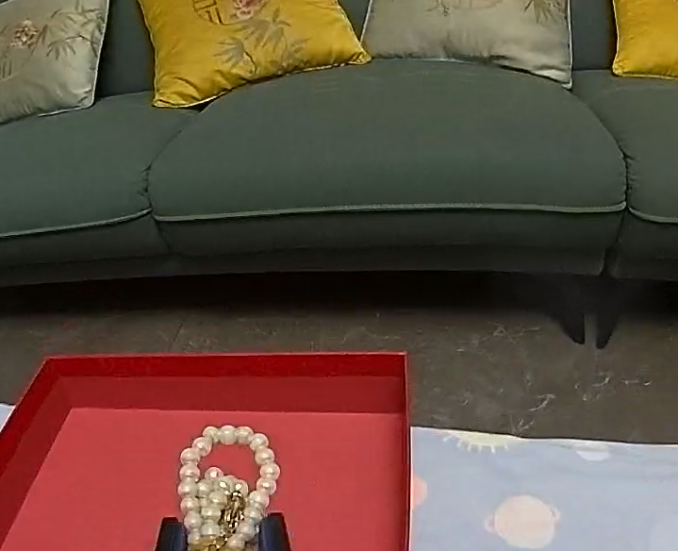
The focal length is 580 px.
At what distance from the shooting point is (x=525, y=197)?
30.03 inches

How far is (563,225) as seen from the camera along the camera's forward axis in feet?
2.55

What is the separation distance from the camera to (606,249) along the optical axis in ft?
2.70

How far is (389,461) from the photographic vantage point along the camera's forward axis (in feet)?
1.06

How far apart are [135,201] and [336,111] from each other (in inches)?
13.37

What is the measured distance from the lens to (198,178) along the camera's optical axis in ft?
2.73

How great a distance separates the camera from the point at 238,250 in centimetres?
86.8

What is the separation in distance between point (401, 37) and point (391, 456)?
955mm

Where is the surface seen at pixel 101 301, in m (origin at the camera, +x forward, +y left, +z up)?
(1.214, 0.524, -0.048)

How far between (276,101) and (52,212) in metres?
0.42

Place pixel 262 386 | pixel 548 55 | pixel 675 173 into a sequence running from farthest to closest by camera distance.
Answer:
1. pixel 548 55
2. pixel 675 173
3. pixel 262 386

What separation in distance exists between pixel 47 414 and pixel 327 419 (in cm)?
18.7

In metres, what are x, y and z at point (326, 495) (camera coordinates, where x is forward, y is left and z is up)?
(0.306, 0.004, -0.121)

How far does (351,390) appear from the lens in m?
0.35

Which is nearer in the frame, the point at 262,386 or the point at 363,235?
the point at 262,386

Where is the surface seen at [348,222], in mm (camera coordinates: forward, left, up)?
(805, -14, 74)

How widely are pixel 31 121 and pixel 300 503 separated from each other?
1.12 meters

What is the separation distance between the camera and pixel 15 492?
0.978 feet

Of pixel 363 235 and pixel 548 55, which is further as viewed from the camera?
pixel 548 55

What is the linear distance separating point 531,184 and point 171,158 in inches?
20.79

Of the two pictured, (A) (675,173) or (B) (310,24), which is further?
(B) (310,24)

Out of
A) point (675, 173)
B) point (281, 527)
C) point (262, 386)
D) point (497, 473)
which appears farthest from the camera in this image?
point (675, 173)

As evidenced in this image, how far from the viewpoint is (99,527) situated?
0.29m
